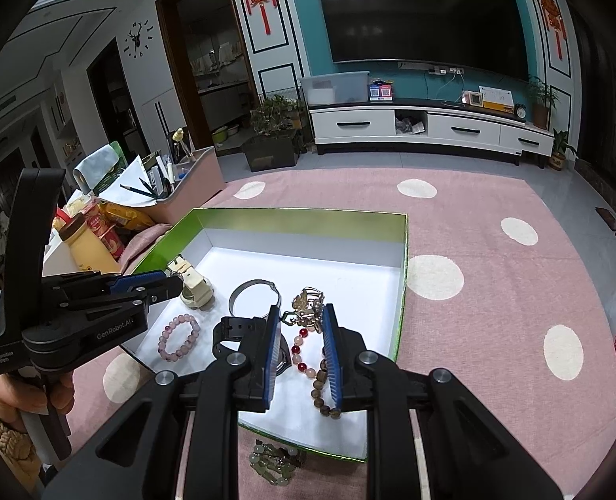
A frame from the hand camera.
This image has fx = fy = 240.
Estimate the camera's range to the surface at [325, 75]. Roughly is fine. 135 centimeters
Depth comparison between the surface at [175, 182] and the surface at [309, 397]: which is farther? The surface at [175, 182]
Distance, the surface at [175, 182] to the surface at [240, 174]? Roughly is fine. 148 centimeters
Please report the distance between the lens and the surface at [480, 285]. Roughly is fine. 22 centimeters
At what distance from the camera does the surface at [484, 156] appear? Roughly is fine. 140 centimeters
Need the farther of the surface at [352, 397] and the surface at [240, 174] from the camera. The surface at [240, 174]
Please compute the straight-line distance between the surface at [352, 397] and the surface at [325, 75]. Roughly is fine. 178 centimeters
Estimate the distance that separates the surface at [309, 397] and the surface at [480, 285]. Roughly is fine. 21 centimeters
